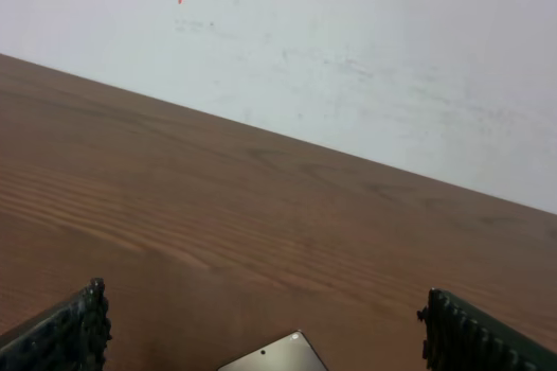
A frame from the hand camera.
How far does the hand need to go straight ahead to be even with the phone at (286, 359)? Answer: 9.9 centimeters ahead.
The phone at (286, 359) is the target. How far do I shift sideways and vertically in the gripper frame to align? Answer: Go 0.8 centimeters to the right and 15.3 centimeters down.
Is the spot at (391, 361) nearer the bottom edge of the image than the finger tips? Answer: Yes.
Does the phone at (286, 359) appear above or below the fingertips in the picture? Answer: In the picture, the phone at (286, 359) is below the fingertips.
